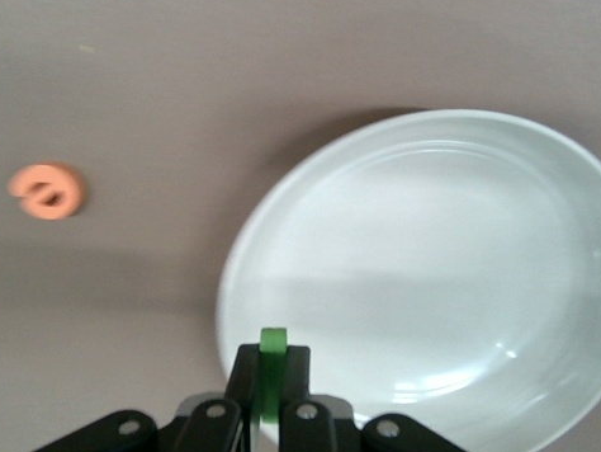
From where this photo was taken, how far away is the spot at pixel (x=211, y=123)? A rough figure will do. -> about 0.21 metres
How far back from the lens is the beige plate at (x=445, y=272)? A rough figure will do. -> about 0.24 metres
From the camera's point of view, which is nearer: the spot at pixel (x=293, y=377) or the spot at pixel (x=70, y=163)? -> the spot at pixel (x=293, y=377)
Quick sanity check: the spot at pixel (x=469, y=26) more than 0.4 metres out from the camera? Reply YES or NO. -> NO
